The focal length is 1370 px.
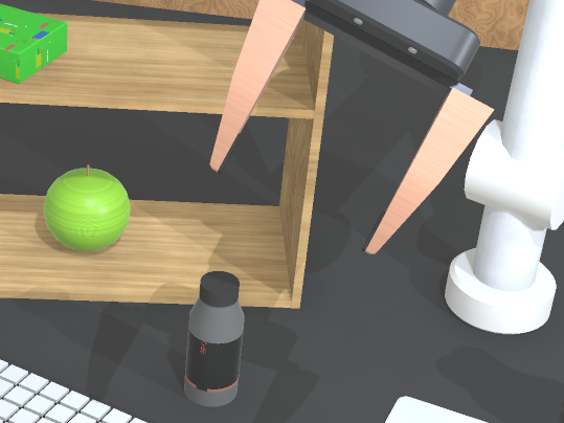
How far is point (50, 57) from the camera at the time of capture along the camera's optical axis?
3.703 ft

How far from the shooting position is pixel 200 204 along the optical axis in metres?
1.325

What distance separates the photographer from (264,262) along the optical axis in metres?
1.251

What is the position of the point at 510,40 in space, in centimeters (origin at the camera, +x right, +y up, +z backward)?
(28.8, 21.6, -172.3)

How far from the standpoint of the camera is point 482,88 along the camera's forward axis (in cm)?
162.5

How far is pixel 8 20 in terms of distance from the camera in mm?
1130

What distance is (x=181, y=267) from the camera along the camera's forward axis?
1231 mm

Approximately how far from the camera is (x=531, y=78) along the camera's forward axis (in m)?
1.104

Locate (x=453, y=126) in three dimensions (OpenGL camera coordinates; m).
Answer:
(0.095, 0.047, -0.758)

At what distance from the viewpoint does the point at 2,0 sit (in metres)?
1.706

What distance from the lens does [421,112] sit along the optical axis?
5.104ft

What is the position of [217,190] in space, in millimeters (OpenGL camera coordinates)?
(-65, 21, -1367)
